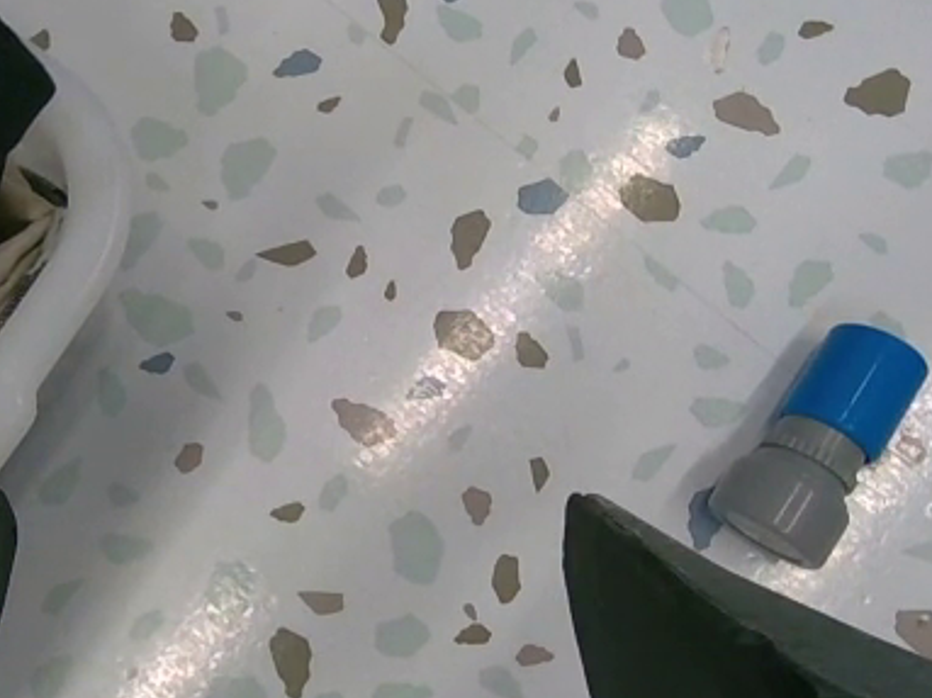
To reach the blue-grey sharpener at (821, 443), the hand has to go right.
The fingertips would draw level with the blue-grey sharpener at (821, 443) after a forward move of 0.067 m.
